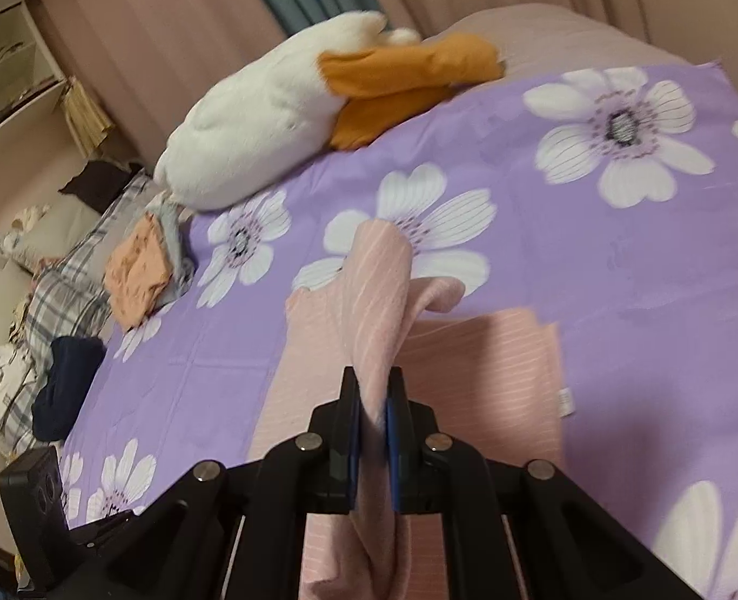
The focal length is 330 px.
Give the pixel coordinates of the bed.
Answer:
(563,32)

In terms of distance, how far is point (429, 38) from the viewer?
82.5 cm

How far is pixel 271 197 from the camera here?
50.1cm

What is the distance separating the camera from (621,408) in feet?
0.487

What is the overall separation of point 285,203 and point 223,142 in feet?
0.467

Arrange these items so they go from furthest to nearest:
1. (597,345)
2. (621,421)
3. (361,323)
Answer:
1. (597,345)
2. (621,421)
3. (361,323)

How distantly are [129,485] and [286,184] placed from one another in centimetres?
51.2

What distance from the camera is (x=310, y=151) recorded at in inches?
18.27

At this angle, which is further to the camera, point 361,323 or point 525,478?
point 361,323

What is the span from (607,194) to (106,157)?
6.451ft

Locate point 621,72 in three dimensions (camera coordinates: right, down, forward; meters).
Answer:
(0.314, -0.284, 0.247)

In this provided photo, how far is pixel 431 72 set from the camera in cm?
36.6

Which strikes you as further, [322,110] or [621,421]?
[322,110]

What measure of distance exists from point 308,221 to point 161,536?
1.494 feet

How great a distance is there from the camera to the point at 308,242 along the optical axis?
44.8cm

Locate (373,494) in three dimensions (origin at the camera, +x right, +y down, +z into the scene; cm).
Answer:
(0.1, 6.2, 9.3)

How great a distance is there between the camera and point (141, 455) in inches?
13.26

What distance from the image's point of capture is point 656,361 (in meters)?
0.150
